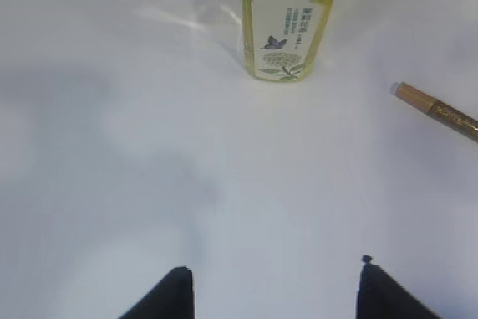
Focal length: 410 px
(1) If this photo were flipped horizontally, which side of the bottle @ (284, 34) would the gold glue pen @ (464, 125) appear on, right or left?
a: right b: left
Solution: b
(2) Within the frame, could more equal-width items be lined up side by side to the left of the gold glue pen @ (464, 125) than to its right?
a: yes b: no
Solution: a
